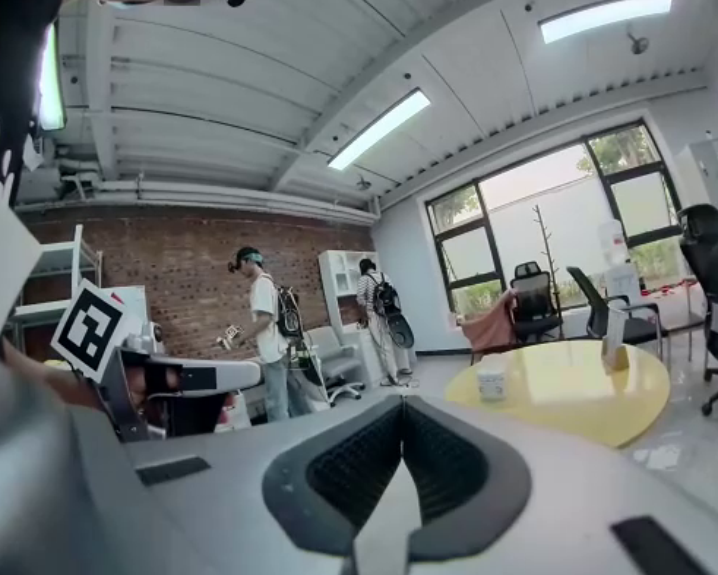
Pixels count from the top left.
Question: Looking at this photo, is point (x=553, y=259) farther from the camera than the container at (x=492, y=385)? (Y/N)
Answer: Y

Question: Measure how much further back point (x=261, y=204) is relative to point (x=246, y=106).
Answer: 1.08 m farther.

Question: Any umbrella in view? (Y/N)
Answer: N

